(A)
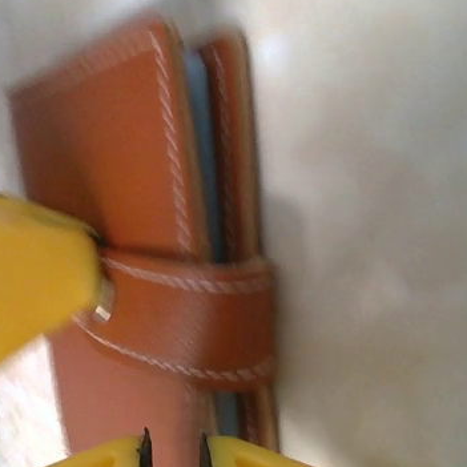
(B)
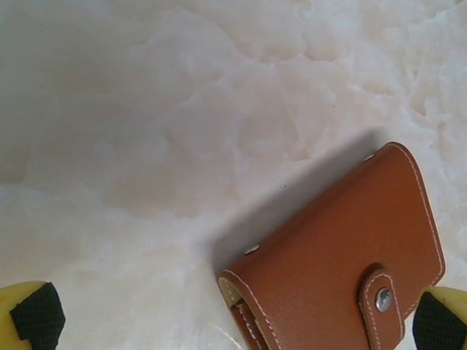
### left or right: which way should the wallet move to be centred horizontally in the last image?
Left.

